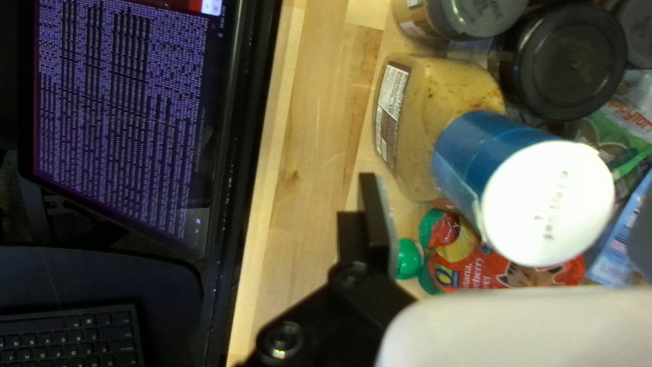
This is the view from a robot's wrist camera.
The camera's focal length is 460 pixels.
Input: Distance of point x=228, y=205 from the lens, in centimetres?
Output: roughly 35.7 centimetres
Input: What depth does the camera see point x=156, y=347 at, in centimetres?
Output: roughly 60.5 centimetres
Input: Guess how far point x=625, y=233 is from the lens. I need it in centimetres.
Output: roughly 33.7 centimetres
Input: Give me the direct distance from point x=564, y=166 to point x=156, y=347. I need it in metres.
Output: roughly 0.596 metres
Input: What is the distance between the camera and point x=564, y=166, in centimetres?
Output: roughly 13.6 centimetres
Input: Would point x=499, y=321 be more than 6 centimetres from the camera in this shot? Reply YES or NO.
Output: YES
